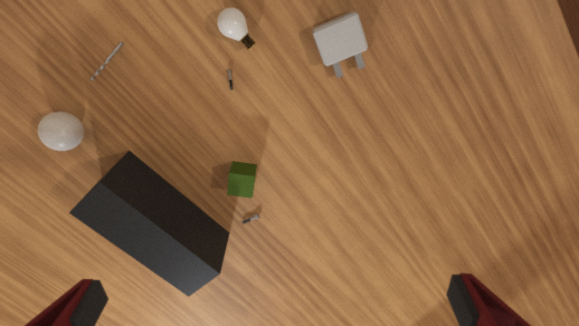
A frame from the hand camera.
**Estimate depth: the bolt near 230,78. A rough figure will do.**
36 centimetres

**Looking at this photo, what's the depth of the ball near 61,130? A rough figure will do.**
35 centimetres

**the bulb near 234,26 further from lens than the cube near 242,179**
no

